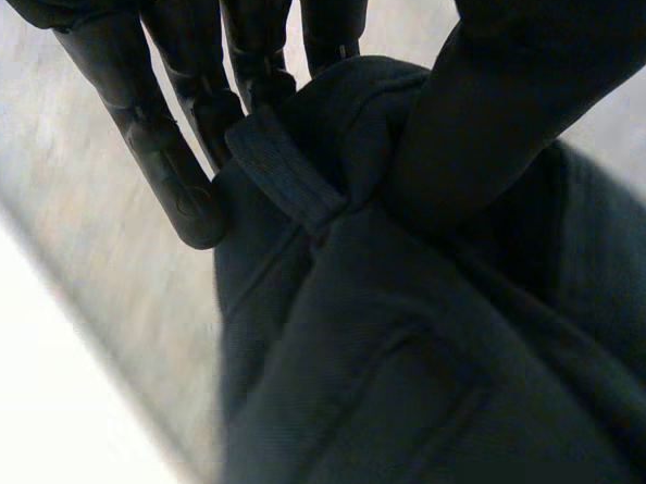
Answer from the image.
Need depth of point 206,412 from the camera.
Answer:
Somewhere near 52.5 centimeters.
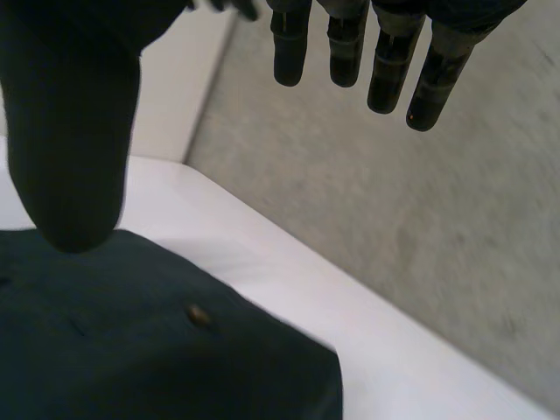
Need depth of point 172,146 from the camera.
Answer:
Somewhere near 87.1 centimeters.
